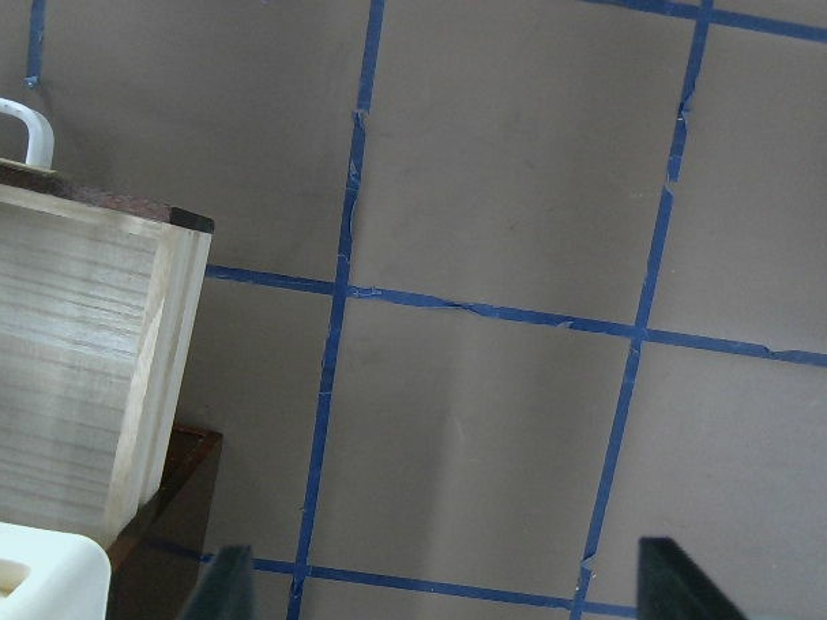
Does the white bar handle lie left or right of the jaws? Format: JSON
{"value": "left"}
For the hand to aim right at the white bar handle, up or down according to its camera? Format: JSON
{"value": "up"}
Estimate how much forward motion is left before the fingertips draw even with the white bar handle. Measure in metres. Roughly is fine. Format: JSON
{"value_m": 0.19}
